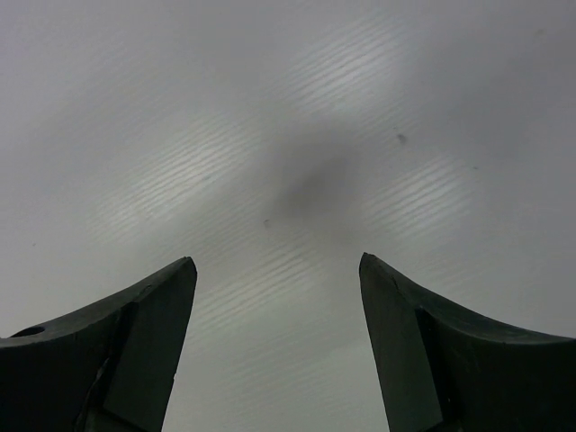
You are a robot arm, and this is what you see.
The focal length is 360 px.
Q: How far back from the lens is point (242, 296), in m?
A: 0.229 metres
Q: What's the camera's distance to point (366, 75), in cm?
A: 18.9 centimetres
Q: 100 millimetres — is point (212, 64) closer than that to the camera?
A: no
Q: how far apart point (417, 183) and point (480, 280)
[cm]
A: 7.3 centimetres
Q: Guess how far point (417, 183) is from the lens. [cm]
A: 20.2 centimetres
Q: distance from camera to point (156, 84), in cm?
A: 19.9 centimetres
